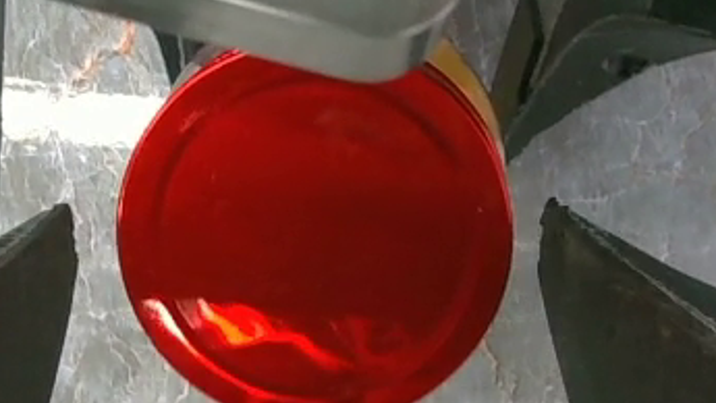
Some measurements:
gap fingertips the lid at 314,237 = 2.1 centimeters
